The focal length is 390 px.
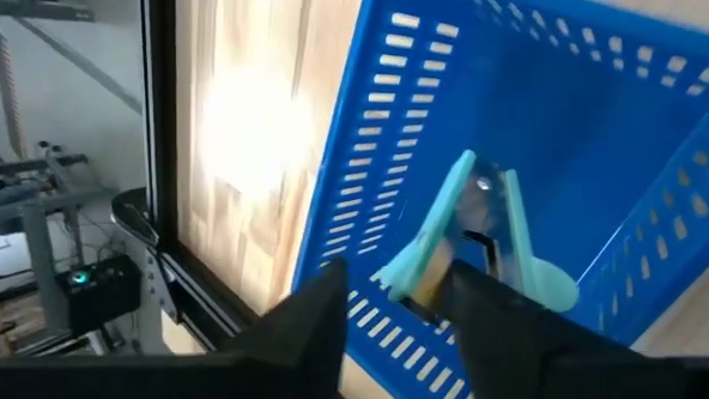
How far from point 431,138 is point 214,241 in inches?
10.83

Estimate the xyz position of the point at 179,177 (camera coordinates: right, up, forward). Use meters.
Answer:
(-0.192, 0.024, 0.427)

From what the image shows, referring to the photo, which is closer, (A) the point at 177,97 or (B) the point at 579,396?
(B) the point at 579,396

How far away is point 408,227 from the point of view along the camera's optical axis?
245 millimetres

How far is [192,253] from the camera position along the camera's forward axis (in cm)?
44.2

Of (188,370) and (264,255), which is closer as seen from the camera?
(188,370)

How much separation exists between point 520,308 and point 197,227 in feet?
1.321

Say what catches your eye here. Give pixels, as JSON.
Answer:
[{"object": "teal stapler remover", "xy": [473, 233]}]

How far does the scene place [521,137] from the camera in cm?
19.4

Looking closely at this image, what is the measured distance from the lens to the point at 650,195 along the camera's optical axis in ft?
0.534

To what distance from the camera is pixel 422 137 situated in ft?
0.739

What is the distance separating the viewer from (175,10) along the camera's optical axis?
365mm

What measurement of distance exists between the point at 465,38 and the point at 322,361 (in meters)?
0.179

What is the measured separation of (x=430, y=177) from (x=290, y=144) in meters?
0.128

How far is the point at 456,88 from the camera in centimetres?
20.9

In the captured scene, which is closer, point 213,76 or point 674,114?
point 674,114

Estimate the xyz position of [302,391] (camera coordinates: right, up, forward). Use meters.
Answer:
(-0.008, -0.030, 0.059)

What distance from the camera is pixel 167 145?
412 mm
